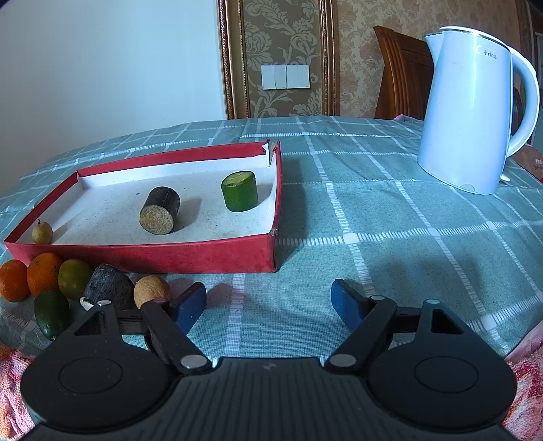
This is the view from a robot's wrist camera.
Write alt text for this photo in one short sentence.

A red and white tray, small round objects and a light blue jug sit on a table with a blue-green striped cloth.

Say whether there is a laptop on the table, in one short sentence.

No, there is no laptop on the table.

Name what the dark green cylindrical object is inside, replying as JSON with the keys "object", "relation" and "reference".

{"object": "dark green cylindrical object", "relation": "in", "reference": "red and white tray"}

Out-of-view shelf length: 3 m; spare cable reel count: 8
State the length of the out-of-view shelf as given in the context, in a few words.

3 m

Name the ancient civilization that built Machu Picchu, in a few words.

The Inca

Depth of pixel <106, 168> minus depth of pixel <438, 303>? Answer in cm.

About 24.1 cm further away.

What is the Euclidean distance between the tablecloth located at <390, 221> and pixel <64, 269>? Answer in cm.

Roughly 28.7 cm in a straight line.

